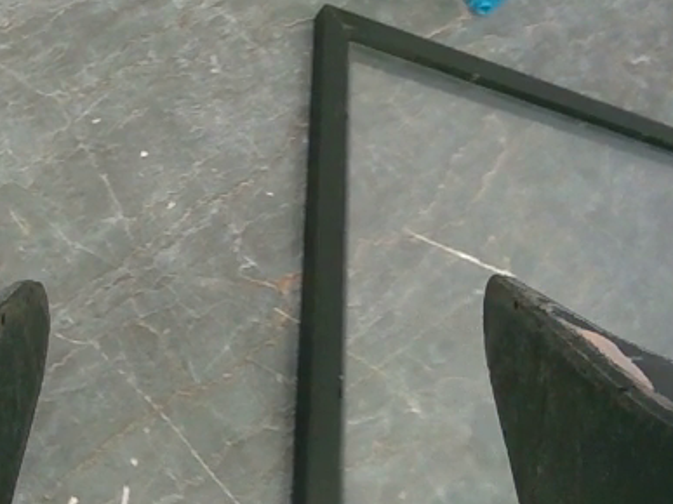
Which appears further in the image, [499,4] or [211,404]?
[499,4]

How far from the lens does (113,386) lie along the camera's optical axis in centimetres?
29.2

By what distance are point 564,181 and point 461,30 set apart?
0.113 m

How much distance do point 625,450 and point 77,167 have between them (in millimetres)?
274

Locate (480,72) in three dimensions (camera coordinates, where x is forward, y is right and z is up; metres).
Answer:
(0.452, 0.085, 0.108)

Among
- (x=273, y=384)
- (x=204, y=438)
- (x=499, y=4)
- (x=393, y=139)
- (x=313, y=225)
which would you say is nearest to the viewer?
(x=204, y=438)

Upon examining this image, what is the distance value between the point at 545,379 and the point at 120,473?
0.209 meters

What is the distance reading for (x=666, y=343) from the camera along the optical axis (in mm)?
451

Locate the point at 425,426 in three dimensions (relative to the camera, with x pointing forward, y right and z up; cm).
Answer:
(35.4, 3.9, -7.9)

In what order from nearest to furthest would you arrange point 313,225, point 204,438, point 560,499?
point 560,499 < point 204,438 < point 313,225

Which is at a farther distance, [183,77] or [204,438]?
[183,77]

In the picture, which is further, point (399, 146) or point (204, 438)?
point (399, 146)

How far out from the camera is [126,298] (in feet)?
1.009

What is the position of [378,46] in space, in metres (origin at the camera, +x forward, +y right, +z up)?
(0.424, 0.023, 0.117)

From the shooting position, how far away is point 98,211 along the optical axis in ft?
1.034

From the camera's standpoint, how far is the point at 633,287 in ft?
1.493

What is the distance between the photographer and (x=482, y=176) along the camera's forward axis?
1.415 ft

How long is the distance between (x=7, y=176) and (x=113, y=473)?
128 millimetres

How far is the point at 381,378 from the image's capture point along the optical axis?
352mm

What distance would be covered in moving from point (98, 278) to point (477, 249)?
20.2 cm

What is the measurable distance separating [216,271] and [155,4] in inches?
5.72

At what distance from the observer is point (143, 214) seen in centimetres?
32.4

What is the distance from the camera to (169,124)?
0.347m
